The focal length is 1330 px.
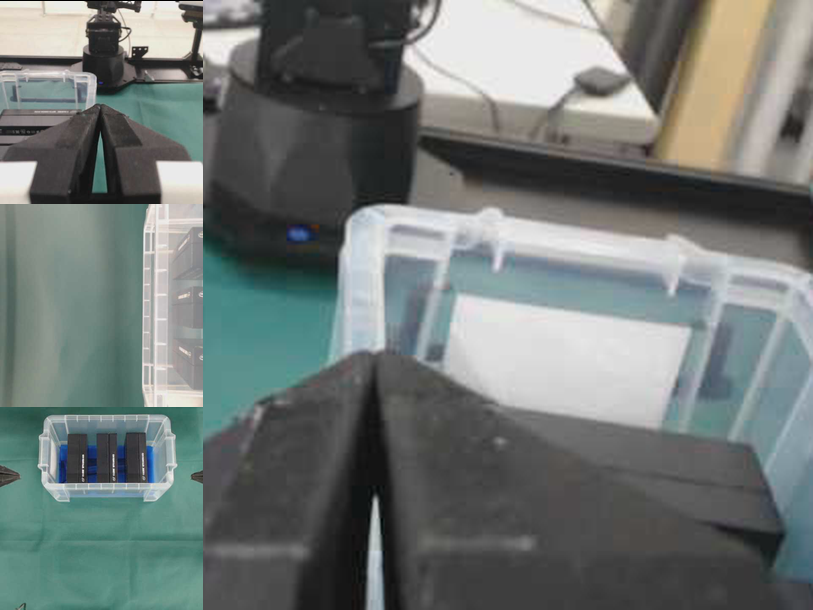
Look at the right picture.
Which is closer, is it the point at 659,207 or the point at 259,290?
the point at 259,290

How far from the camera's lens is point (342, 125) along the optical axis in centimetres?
57.7

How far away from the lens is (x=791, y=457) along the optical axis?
0.473 m

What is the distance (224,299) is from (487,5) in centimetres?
64.5

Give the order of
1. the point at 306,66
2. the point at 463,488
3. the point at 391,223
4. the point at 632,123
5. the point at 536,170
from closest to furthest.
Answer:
the point at 463,488, the point at 391,223, the point at 306,66, the point at 536,170, the point at 632,123

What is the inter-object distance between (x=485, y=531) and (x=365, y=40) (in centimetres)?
49.3

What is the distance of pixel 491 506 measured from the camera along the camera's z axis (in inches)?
4.01

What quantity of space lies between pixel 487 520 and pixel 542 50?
40.84 inches

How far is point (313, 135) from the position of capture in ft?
1.904

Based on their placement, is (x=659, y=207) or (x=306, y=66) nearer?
(x=306, y=66)

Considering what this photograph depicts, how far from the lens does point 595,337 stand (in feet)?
1.604

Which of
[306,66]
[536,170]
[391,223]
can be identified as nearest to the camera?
[391,223]

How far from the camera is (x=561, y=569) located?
9.0 cm

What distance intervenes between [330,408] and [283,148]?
1.548ft

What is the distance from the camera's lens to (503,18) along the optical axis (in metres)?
1.161

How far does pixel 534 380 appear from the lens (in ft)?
1.628

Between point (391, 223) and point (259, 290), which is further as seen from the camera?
point (259, 290)

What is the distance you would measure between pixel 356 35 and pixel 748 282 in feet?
0.671

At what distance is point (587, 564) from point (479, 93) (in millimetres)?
903

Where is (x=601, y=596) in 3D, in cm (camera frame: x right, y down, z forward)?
(0.6, 1.9, 8.6)

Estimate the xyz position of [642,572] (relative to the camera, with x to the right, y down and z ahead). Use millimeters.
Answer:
(9, 18, 90)

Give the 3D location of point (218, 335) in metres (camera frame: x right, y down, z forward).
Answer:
(-0.128, 0.013, 0.578)

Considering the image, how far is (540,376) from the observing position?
49.6 centimetres
